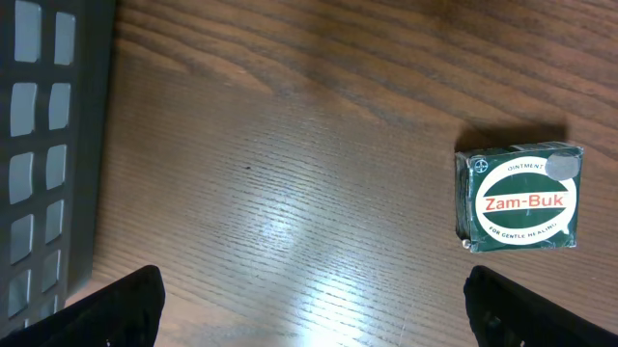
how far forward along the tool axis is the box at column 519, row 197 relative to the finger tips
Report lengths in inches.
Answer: Approximately 4 inches
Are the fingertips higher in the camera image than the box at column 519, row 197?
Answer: No
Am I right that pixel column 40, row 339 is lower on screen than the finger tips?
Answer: Yes
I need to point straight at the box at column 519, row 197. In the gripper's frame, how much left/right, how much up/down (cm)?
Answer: Right: 12 centimeters / down: 2 centimeters
